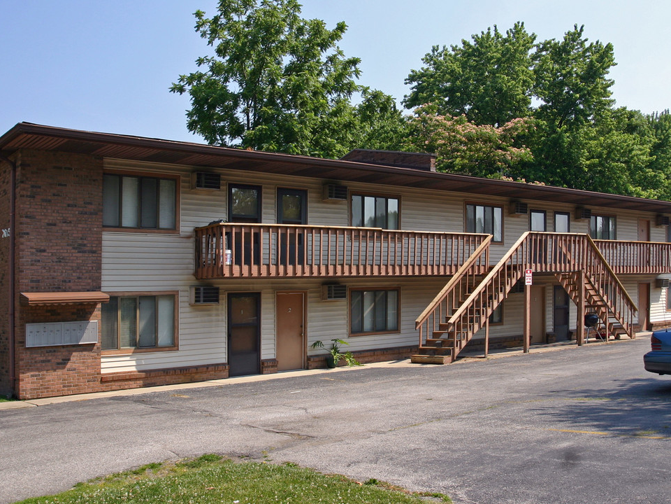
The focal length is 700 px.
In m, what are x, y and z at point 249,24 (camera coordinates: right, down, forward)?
(-4.23, -11.18, 34.40)

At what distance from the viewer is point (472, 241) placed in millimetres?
21213

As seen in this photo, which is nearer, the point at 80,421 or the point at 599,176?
the point at 80,421

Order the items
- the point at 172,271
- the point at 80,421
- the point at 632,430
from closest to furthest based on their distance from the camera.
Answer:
1. the point at 632,430
2. the point at 80,421
3. the point at 172,271

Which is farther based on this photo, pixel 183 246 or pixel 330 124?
pixel 330 124

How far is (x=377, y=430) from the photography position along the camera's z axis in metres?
9.76

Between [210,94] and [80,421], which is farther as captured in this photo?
[210,94]

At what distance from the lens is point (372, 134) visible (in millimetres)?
41981

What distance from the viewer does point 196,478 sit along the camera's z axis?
23.7 ft

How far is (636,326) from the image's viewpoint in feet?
91.8

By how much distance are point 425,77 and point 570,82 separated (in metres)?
9.46

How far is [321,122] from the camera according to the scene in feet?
110

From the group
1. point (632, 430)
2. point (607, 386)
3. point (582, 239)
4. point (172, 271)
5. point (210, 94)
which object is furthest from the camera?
point (210, 94)

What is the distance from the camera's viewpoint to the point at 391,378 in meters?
15.8

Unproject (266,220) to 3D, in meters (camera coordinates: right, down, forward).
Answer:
(-1.76, -0.80, 17.86)

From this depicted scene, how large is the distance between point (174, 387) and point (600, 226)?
62.4ft

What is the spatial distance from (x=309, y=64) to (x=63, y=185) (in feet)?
71.6

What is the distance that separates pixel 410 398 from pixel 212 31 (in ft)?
88.3

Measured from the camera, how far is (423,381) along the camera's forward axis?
15.0m

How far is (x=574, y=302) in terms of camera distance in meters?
23.2

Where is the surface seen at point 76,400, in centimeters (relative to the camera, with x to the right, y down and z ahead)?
(-508, 291, 1359)

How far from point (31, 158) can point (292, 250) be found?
622 cm

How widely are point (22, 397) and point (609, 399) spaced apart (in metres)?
11.0
